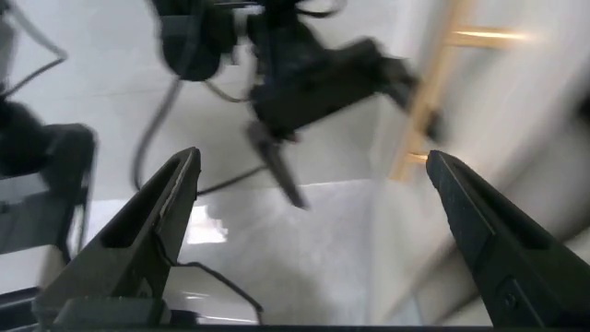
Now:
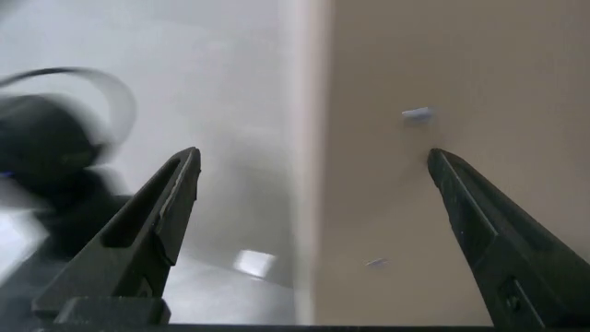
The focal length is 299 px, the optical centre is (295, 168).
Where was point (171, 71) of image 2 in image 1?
[40, 16]
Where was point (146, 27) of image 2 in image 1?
out of view
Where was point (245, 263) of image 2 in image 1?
hidden
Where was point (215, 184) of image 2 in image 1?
[125, 119]
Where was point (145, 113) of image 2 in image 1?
[30, 66]
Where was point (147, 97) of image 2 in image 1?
[25, 48]
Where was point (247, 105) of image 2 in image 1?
[126, 35]
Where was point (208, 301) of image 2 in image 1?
hidden
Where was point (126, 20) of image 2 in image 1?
out of view
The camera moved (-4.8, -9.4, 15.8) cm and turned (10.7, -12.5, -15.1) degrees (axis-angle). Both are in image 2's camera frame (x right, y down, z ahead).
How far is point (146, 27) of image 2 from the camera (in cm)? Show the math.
In image 1: out of view, so can't triangulate
Estimated depth ≈ 43.7 cm
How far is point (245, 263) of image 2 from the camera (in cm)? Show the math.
In image 1: hidden, so can't triangulate
Estimated depth ≈ 81.2 cm
